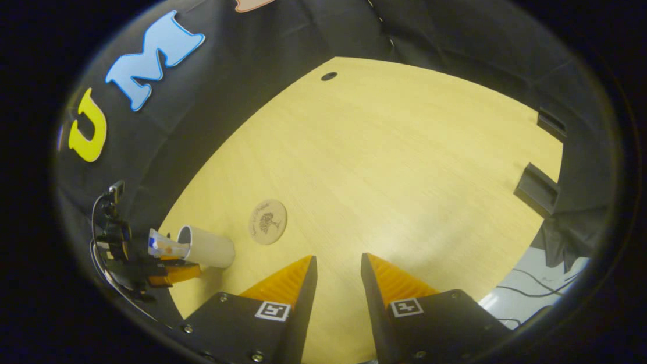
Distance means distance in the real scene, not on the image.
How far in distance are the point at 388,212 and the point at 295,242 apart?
13.9cm

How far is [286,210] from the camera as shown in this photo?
0.301 meters

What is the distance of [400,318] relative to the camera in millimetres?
55

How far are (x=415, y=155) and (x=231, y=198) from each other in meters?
0.376

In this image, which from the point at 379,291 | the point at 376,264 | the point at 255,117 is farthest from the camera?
the point at 255,117

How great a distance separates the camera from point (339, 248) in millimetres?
231

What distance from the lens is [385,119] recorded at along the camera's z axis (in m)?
0.310

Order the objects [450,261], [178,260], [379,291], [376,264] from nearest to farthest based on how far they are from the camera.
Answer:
[379,291], [376,264], [450,261], [178,260]

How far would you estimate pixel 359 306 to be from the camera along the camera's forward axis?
17.7 cm

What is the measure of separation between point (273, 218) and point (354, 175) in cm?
15.0

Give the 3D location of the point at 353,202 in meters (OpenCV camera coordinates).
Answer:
(0.041, 0.032, 0.256)

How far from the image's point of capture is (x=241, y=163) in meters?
0.456

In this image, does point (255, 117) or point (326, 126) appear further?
point (255, 117)

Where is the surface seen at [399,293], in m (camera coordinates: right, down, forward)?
(0.040, 0.067, 0.080)

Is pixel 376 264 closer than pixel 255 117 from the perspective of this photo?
Yes

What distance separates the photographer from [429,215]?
0.649ft

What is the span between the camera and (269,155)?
40.9 centimetres

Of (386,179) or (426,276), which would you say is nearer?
(426,276)

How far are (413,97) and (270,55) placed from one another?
1.621ft

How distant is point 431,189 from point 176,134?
0.725 metres

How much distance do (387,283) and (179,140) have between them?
72.4 cm

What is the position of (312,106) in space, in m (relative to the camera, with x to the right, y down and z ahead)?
(-0.027, -0.212, 0.445)

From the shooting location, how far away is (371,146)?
11.50 inches
